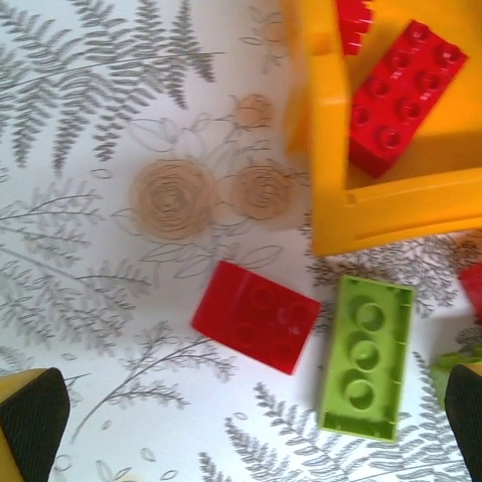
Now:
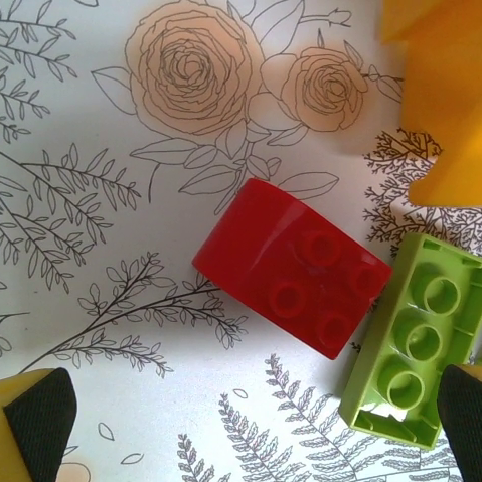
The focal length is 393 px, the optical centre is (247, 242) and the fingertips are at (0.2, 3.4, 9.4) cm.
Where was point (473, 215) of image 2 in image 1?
[395, 254]
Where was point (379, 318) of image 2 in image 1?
[330, 342]
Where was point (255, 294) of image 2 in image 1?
[228, 336]
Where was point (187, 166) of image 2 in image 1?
[178, 260]
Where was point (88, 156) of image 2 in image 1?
[115, 266]
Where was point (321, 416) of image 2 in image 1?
[307, 428]
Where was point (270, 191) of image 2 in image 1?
[228, 267]
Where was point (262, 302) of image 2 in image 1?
[232, 341]
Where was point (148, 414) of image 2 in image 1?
[175, 438]
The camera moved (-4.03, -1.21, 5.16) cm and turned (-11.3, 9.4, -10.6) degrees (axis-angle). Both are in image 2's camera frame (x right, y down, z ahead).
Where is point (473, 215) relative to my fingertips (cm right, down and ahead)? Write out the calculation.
In image 1: (395, 254)
Lens distortion: small
Corrected for the turn = (395, 254) rotated by (11.3, -9.4, 10.6) degrees = (329, 198)
Shift in x = 329 - 473 = -144 px
Pixels from centre = 329 - 247 = 82 px
Depth = (focal length * move right - pixels from centre * move ahead) / shift = (393 * (-4.03) - 82 * 5.16) / (-144) = (-1583.79 - 423.12) / (-144) = -2006.91 / (-144) = 13.9 cm
Right of the camera = (x - centre x) * depth / focal length = (473 - 247) * 13.9 / 393 = 8.0 cm
Down from the camera = (y - centre y) * depth / focal length = (215 - 242) * 13.9 / 393 = -1.0 cm
Offset = (right, down, depth) - fingertips = (8.0, -1.0, 13.9) - (0.2, 3.4, 9.4) = (7.8, -4.4, 4.5) cm
If I closed now, would that point be between the fingertips? no
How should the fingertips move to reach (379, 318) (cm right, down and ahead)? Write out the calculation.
In image 1: (330, 342)
Lens distortion: small
Corrected for the turn = (330, 342) rotated by (11.3, -9.4, 10.6) degrees = (251, 269)
Shift in x = 251 - 379 = -128 px
Pixels from centre = 251 - 247 = 4 px
Depth = (focal length * move right - pixels from centre * move ahead) / shift = (393 * (-4.03) - 4 * 5.16) / (-128) = (-1583.79 - 20.64) / (-128) = -1604.43 / (-128) = 12.5 cm
Right of the camera = (x - centre x) * depth / focal length = (379 - 247) * 12.5 / 393 = 4.2 cm
Down from the camera = (y - centre y) * depth / focal length = (318 - 242) * 12.5 / 393 = 2.4 cm
Offset = (right, down, depth) - fingertips = (4.2, 2.4, 12.5) - (0.2, 3.4, 9.4) = (4.0, -1.0, 3.1) cm
If I closed now, would that point be between the fingertips? no
